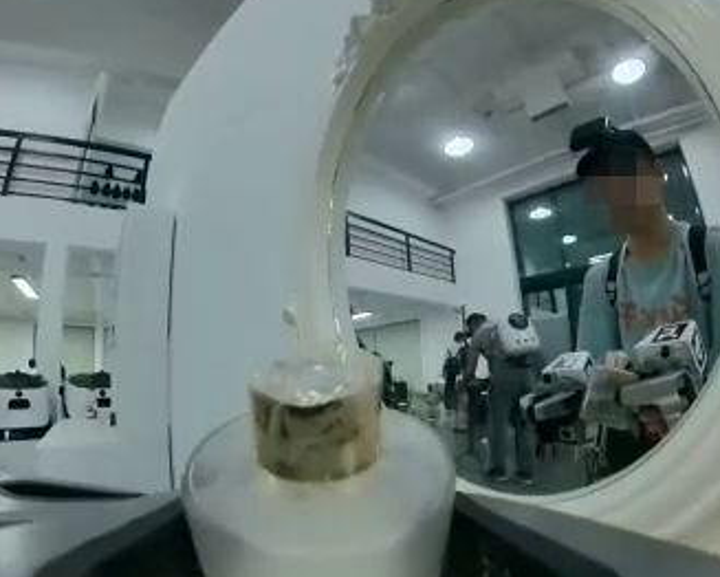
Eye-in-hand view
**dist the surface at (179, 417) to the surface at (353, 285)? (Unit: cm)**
117.7 centimeters.

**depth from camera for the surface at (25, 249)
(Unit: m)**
2.434 meters.

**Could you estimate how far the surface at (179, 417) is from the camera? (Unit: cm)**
119.5 centimeters.

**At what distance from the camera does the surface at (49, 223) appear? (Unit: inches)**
96.5 inches.

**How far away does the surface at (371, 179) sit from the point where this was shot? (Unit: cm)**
44.7 centimeters.

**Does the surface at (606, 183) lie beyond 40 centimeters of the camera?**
No.

